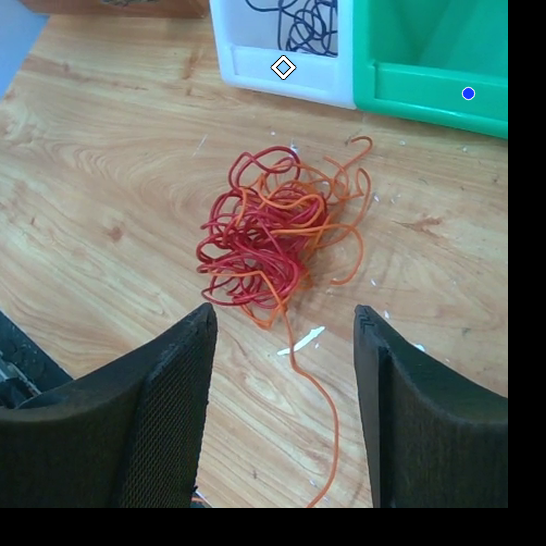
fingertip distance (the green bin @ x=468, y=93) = 166 mm
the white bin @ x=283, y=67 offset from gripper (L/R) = 9 mm left
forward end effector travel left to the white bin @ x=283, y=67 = 218 mm
